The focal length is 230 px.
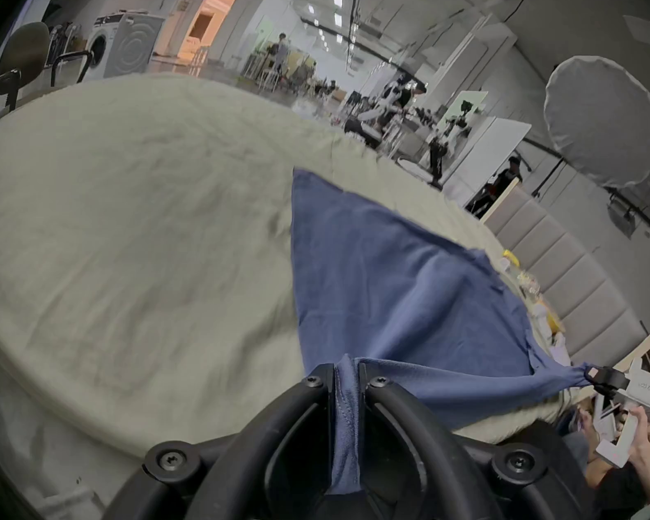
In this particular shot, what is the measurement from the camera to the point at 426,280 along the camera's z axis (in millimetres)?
304

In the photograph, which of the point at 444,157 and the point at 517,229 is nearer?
the point at 517,229

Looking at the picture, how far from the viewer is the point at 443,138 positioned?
239.9cm

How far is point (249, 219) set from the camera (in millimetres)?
245

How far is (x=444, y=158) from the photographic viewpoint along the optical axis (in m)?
2.737

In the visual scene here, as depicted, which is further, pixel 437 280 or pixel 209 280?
pixel 437 280

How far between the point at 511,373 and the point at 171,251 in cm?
46.6

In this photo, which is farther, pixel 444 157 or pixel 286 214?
pixel 444 157

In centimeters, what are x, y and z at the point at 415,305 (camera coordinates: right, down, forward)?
(10.5, 5.3, 25.3)

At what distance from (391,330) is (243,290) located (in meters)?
0.142

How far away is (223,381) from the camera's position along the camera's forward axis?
5.02 inches

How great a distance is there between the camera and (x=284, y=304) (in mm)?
190

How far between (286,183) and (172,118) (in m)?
0.293

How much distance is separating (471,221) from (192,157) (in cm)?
120.2

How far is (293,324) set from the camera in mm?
181

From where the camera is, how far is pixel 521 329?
370 mm

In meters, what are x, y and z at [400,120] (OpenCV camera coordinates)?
(1.245, -2.393, 3.390)

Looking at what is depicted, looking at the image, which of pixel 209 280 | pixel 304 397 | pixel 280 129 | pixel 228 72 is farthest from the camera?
pixel 228 72

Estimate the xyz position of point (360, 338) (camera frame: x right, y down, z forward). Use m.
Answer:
(0.031, 0.070, 0.197)

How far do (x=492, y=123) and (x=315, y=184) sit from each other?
12.854ft

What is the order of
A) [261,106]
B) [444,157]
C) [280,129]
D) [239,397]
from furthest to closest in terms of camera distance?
[444,157] → [261,106] → [280,129] → [239,397]

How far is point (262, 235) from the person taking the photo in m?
0.238

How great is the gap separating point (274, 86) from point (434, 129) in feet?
13.366
